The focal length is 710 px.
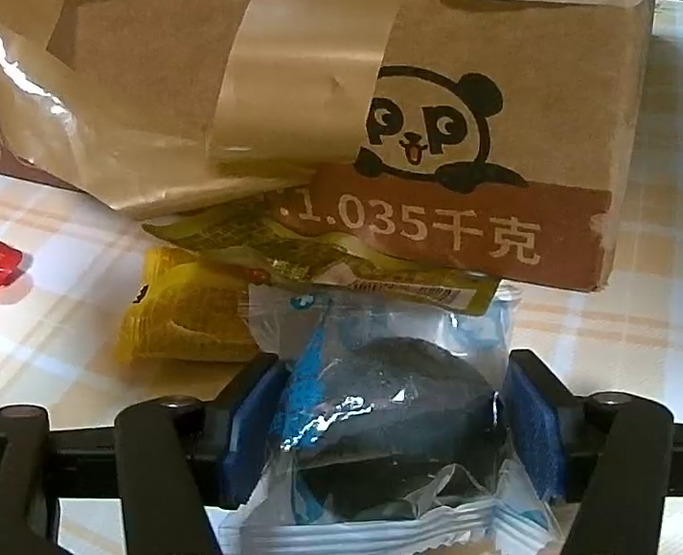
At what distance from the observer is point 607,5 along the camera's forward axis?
0.438 ft

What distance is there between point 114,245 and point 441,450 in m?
0.16

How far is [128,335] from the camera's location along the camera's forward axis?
189 mm

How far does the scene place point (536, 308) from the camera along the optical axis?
18.8 cm

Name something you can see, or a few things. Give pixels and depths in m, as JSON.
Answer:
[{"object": "blue pack", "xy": [389, 424], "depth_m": 0.118}]

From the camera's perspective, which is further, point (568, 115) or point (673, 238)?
point (673, 238)

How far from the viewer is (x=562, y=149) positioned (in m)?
0.16

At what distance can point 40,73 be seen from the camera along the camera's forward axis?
0.516 ft

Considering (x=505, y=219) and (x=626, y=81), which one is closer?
(x=626, y=81)

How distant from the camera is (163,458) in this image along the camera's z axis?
0.08 metres

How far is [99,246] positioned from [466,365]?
0.15 m

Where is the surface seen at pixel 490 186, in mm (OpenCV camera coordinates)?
(38, -23, 177)

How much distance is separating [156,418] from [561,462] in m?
0.06

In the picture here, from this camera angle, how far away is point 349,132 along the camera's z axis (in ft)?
0.43

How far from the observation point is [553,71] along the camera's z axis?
14.9 cm

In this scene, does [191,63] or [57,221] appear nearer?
[191,63]

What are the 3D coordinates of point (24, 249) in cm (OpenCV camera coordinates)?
(-11.6, -0.8, 24.2)
